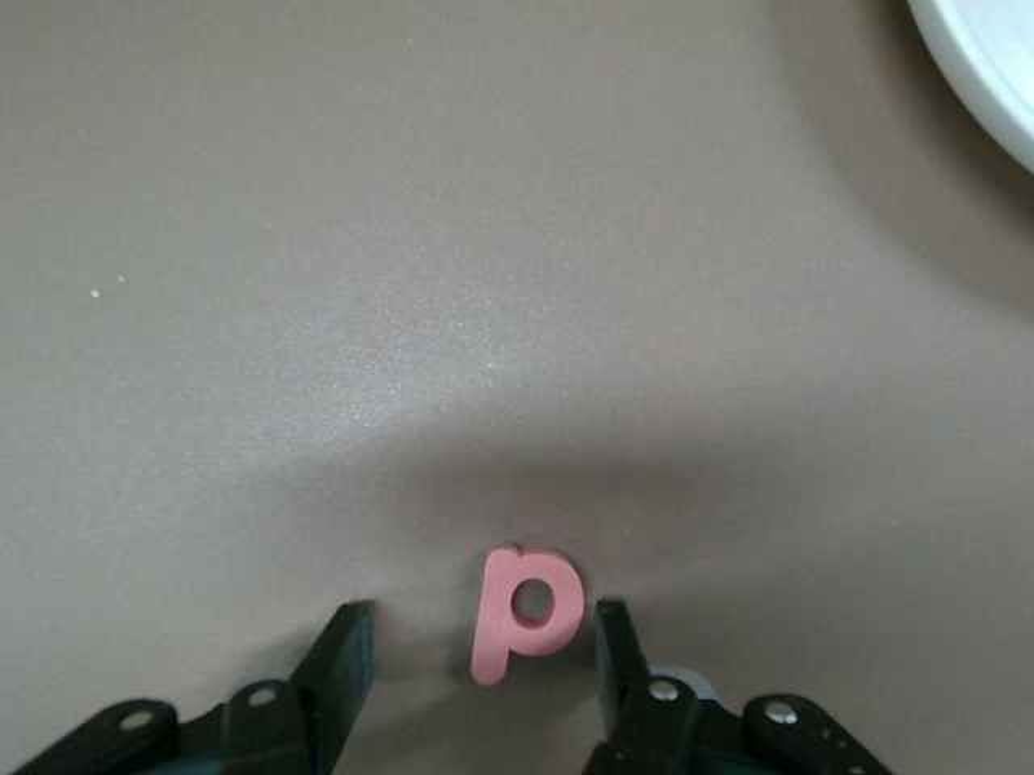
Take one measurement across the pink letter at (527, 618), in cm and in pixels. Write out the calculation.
Real span ≈ 2.4 cm
Edge pixels: (478, 611), (577, 626)
Span in pixels = √((577 − 478)² + (626 − 611)²) = 100 px
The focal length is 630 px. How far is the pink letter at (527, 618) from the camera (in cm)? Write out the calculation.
Depth = focal length × real span / span in pixels = 630 × 2.4 / 100 = 15.1 cm
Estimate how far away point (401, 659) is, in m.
0.157
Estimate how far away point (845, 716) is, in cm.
16.2
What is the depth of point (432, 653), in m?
0.158
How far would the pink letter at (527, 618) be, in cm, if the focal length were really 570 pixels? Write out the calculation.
Depth = focal length × real span / span in pixels = 570 × 2.4 / 100 = 13.7 cm
